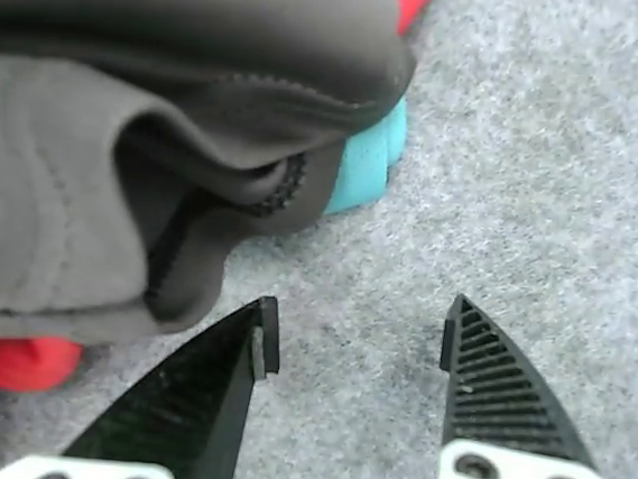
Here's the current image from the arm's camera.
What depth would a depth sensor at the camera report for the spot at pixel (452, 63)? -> 136 mm.
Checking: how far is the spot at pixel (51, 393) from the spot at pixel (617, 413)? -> 165 mm.
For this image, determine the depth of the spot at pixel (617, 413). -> 160 mm.
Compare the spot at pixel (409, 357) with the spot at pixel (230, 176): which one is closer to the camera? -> The spot at pixel (230, 176).
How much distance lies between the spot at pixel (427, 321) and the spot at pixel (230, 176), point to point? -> 78 mm.
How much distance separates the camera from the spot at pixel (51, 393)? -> 137 mm.
